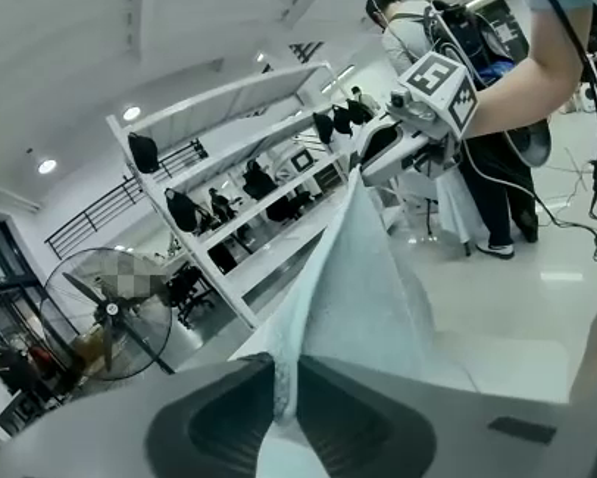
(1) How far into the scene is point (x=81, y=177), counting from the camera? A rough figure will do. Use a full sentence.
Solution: Point (x=81, y=177) has a depth from the camera of 479 centimetres.
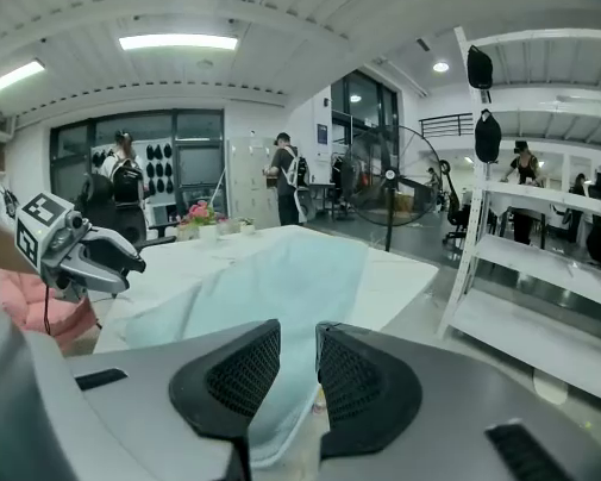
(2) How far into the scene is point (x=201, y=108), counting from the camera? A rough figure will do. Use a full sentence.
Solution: Point (x=201, y=108) has a depth from the camera of 269 centimetres.
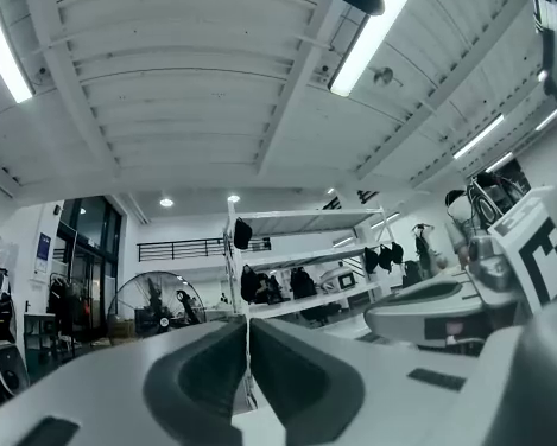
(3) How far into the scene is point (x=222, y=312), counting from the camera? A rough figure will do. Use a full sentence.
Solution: Point (x=222, y=312) has a depth from the camera of 232 centimetres.
